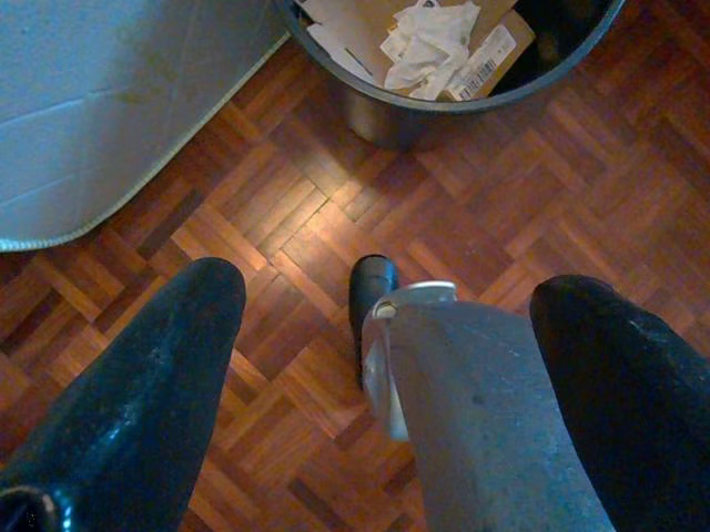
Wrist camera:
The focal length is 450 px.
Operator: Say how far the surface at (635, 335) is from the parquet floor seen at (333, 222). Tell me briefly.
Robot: approx 557 mm
